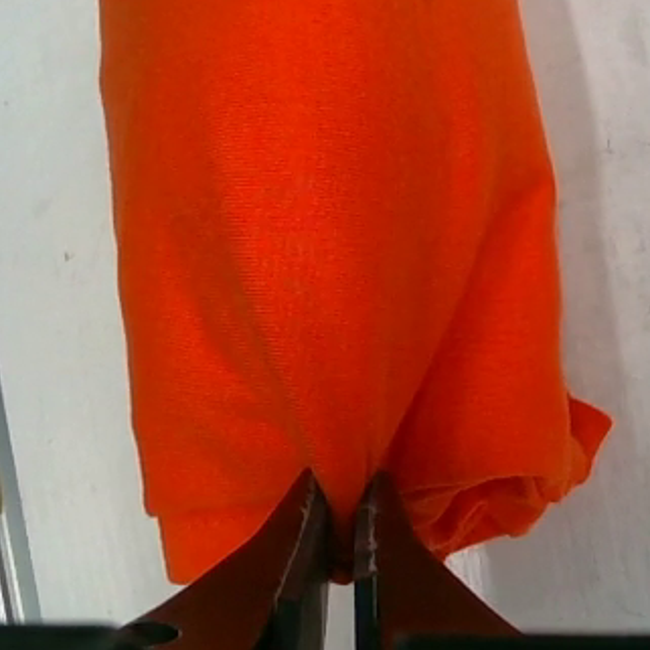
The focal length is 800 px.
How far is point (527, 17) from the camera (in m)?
0.191
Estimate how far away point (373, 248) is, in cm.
13.3
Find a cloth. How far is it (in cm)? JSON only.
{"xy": [333, 183], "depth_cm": 13.1}
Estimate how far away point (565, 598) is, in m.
0.184
